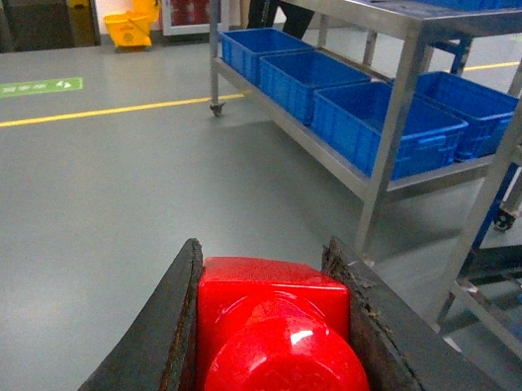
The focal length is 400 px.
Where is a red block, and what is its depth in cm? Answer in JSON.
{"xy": [274, 313], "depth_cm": 7.2}
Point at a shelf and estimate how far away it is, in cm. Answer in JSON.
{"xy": [397, 21], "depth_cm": 99.3}
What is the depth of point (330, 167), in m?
1.40
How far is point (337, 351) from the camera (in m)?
0.07
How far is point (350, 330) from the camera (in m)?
0.08
